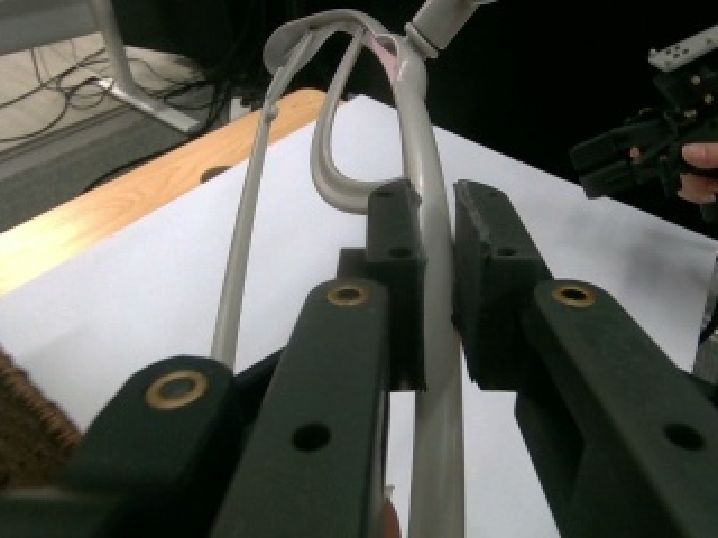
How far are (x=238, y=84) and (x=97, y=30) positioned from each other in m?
0.514

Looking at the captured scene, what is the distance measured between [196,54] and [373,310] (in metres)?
2.233

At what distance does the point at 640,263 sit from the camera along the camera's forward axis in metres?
0.488

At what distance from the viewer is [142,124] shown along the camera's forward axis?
191.6 cm

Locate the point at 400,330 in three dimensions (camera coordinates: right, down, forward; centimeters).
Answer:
(0.8, 1.1, 8.8)

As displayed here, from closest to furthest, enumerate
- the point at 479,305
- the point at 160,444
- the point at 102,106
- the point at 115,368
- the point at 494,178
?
1. the point at 160,444
2. the point at 479,305
3. the point at 115,368
4. the point at 494,178
5. the point at 102,106

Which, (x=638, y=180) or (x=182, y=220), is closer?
(x=638, y=180)

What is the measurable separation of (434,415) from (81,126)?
2.129 metres

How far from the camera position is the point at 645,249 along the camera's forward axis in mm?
505

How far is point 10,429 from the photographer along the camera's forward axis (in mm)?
334

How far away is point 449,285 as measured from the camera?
0.331 feet

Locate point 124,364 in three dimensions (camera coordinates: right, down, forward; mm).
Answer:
(-172, 71, 377)

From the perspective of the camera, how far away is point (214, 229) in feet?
1.607

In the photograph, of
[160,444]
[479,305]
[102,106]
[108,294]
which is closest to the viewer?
[160,444]

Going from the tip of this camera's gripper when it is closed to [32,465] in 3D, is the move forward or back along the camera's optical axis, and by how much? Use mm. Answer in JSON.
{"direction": "forward", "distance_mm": 212}

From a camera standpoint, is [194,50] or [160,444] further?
[194,50]

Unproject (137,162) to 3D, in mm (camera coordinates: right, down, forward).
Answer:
(-747, -363, 1735)

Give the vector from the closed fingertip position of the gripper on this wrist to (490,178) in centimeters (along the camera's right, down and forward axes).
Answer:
(14.6, -10.7, 47.9)

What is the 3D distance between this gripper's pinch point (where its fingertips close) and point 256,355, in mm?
303

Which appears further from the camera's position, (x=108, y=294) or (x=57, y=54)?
(x=57, y=54)

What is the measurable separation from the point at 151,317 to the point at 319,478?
1.293ft

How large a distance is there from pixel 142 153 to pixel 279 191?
4.760ft

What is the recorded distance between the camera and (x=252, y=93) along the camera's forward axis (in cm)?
207.3

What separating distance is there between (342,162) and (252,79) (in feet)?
5.489

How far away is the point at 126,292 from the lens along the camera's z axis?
42.7 cm

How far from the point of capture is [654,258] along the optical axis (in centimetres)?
49.5

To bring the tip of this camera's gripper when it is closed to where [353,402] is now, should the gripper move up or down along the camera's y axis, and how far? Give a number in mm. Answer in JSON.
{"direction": "down", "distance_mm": 21}
